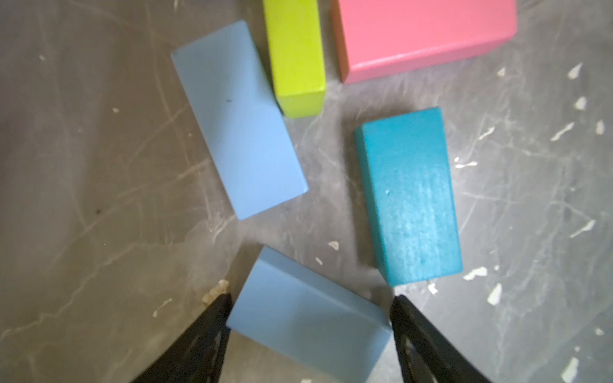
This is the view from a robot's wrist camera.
The estimated depth of the spot at pixel (x=240, y=80) from the camera is seven centimetres.
From the lens, the spot at pixel (x=270, y=372) is about ten centimetres away.
From where the picture was taken, the spot at pixel (x=298, y=215) is about nine centimetres away.
The depth of the spot at pixel (x=183, y=163) is nine centimetres.
The scene depth at the spot at pixel (x=144, y=226) is nine centimetres.
The z-distance from the camera to the spot at pixel (x=412, y=339) is eight centimetres.
Straight-line distance, the spot at pixel (x=240, y=80) to the spot at pixel (x=185, y=193): five centimetres.
